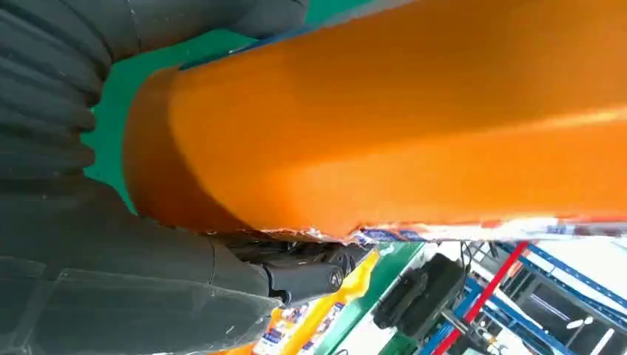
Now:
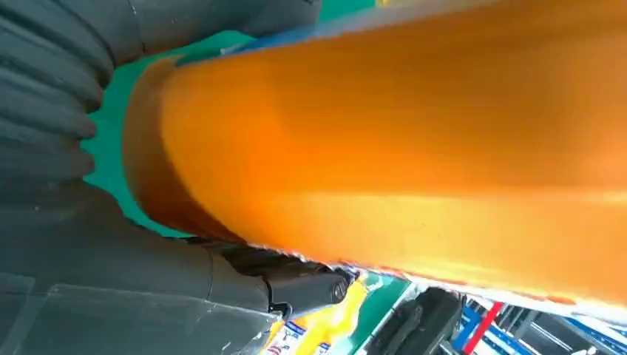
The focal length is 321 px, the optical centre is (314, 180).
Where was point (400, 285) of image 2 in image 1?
[409, 251]
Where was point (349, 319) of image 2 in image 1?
[362, 280]
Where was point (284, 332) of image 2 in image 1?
hidden
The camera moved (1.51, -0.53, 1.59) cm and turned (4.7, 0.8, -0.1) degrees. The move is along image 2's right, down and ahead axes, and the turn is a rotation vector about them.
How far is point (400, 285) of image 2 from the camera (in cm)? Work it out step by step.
In image 1: (409, 251)
Lens distortion: small
Without the rotation = (409, 251) rotated by (-4.7, -0.8, 0.1) degrees = (406, 279)
Parallax in x = 406 - 400 = 6 px, too small to triangulate
Estimated depth ≈ 77.1 cm
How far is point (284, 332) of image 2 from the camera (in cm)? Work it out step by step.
In image 1: hidden, so can't triangulate
Estimated depth ≈ 34.1 cm
